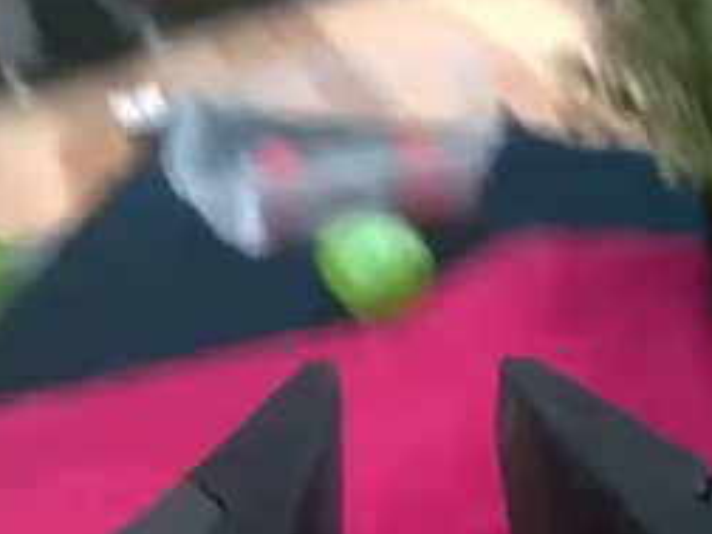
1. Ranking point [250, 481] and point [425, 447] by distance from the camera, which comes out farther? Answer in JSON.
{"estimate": "point [425, 447]"}
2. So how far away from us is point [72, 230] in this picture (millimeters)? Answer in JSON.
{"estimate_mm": 519}
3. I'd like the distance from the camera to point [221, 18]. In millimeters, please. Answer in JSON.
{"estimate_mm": 719}
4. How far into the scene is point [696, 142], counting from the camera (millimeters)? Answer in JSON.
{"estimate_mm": 297}
